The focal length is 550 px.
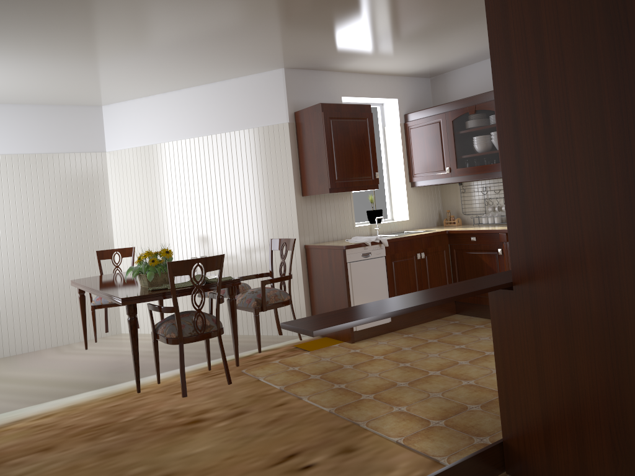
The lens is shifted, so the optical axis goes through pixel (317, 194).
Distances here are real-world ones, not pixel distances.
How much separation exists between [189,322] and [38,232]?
316cm

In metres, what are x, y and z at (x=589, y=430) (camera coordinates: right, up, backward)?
(0.96, -0.84, -1.94)

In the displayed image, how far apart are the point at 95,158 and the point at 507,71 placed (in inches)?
190

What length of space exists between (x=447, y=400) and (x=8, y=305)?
432 centimetres

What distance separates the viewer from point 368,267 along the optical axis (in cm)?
465

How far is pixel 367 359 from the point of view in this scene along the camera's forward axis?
403 cm

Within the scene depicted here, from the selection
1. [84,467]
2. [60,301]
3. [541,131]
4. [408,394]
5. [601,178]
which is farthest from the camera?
[60,301]

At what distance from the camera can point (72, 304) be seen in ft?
18.4

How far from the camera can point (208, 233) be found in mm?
5378

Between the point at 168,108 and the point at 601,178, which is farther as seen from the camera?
the point at 168,108

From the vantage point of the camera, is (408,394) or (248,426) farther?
(408,394)

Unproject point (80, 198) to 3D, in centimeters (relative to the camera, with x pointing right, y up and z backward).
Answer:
(-247, -4, -572)

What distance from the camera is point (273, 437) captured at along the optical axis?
2.83 m

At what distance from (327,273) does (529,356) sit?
272cm

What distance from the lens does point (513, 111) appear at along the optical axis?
211cm

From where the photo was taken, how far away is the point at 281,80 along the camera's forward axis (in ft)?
16.5

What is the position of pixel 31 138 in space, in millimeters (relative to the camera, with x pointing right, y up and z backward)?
(-2877, 560, -5511)

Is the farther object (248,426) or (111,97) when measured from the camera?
(111,97)

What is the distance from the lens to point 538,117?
6.62ft

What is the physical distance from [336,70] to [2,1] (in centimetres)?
298

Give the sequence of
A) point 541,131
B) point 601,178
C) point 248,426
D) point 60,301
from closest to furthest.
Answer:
point 601,178 → point 541,131 → point 248,426 → point 60,301

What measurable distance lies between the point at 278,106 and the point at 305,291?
5.61 ft

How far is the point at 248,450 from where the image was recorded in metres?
2.72
